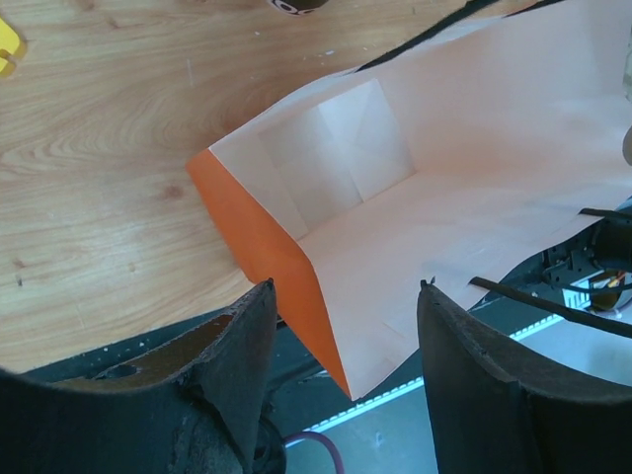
From where this photo was taken, how far away is the spot at pixel column 205, row 399? Tell me briefly. Answer: Maybe 7.4 centimeters.
I need to know which of the spot at pixel column 205, row 235 and the spot at pixel column 229, row 447 is farther from the camera. Tell me briefly. Answer: The spot at pixel column 205, row 235 is further away.
Ranking the spot at pixel column 126, row 381 and the spot at pixel column 253, row 417 by distance from the camera, which comes out farther? Tell me briefly. Answer: That would be the spot at pixel column 253, row 417.
Work out how far the spot at pixel column 583, row 367 is from the camera's viewpoint. Tell me briefly. Answer: I'd estimate 57.5 centimeters.
how far between the spot at pixel column 253, row 417 and the spot at pixel column 176, row 399
Tell me briefly. Answer: It's about 5.5 centimeters.
What's the range from the camera to the spot at pixel column 176, row 399? Tell me briefly. Answer: It's about 6.3 centimeters away.
Measure how far the spot at pixel column 583, row 367 and the spot at pixel column 205, row 235 are from each other. Tell me briefly. Answer: They're about 54.5 centimeters apart.
